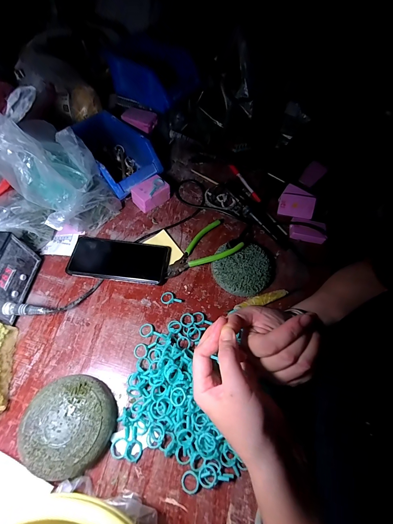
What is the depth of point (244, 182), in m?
0.556
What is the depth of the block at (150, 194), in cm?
50.5
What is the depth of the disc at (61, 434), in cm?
30.6
